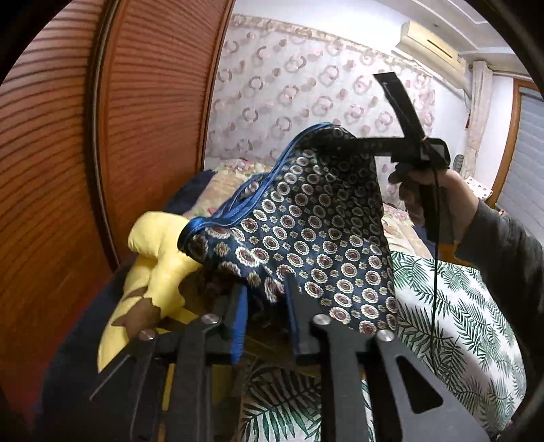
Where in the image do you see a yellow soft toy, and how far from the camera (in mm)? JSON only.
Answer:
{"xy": [160, 252], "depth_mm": 315}

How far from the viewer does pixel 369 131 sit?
1703 millimetres

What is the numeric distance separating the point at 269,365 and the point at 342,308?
9.6cm

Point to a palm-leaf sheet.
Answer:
(449, 306)

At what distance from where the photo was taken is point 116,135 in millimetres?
418

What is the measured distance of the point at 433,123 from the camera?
57.85 inches

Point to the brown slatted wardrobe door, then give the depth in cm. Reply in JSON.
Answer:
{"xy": [143, 119], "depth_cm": 50.9}

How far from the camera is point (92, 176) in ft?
1.286

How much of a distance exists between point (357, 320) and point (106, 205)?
2.045 feet

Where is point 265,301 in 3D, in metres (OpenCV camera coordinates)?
(-0.001, 0.039, 0.110)

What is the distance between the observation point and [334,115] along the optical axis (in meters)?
1.683

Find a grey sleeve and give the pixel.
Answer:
[510, 258]

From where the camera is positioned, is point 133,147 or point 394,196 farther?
point 394,196

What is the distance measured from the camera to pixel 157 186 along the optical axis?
735 mm

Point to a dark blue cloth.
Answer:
(316, 245)

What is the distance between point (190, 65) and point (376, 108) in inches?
67.53

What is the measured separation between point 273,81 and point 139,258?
6.134ft

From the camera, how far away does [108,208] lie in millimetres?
471

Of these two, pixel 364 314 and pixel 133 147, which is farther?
pixel 133 147

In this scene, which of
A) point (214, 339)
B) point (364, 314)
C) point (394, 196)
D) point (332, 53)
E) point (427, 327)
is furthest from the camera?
point (394, 196)

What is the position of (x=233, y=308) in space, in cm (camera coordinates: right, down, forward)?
(-1.5, 3.6, 8.9)

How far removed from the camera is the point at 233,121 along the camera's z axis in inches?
71.16
